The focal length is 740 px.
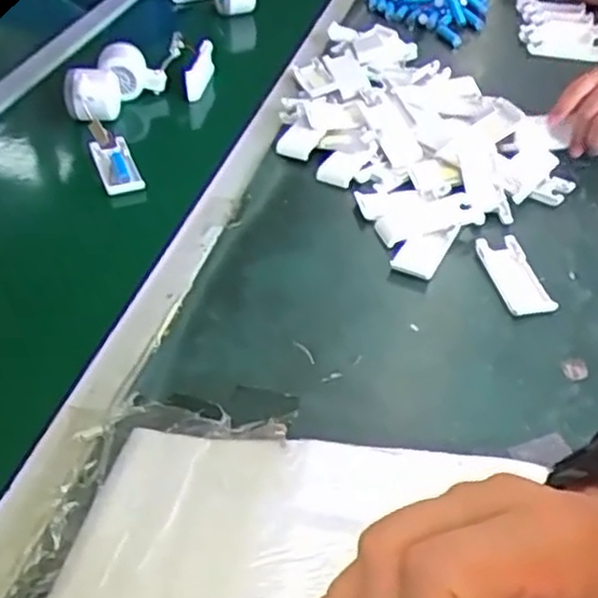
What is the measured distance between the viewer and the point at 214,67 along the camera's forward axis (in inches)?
38.87

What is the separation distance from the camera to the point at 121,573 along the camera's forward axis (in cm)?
45.4

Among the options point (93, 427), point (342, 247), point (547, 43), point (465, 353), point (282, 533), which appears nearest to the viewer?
point (282, 533)

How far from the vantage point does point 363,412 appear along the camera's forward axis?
574 millimetres

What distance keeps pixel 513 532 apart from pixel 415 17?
1.03 meters

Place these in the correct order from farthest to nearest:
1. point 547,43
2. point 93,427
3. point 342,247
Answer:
1. point 547,43
2. point 342,247
3. point 93,427

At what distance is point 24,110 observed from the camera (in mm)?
1031

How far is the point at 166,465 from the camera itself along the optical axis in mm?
526

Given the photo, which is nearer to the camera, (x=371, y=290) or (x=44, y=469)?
(x=44, y=469)

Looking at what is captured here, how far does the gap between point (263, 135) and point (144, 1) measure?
46.2 centimetres

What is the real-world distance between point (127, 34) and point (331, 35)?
1.218 ft

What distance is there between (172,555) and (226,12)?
0.90 metres

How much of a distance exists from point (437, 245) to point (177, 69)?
0.43m

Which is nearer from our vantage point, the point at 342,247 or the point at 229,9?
the point at 342,247

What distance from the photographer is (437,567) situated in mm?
209

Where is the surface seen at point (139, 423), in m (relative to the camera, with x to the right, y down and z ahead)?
(-0.118, 0.092, 0.546)

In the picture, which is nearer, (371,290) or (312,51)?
(371,290)

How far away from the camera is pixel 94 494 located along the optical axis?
1.643ft

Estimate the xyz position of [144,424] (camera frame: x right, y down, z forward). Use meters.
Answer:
(-0.115, 0.093, 0.547)

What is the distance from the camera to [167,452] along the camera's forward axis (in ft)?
1.75

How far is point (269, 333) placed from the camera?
63.6 cm

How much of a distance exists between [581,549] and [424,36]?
99.3 centimetres

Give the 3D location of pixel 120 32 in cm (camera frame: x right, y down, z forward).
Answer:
(-28.4, -42.3, 119.2)
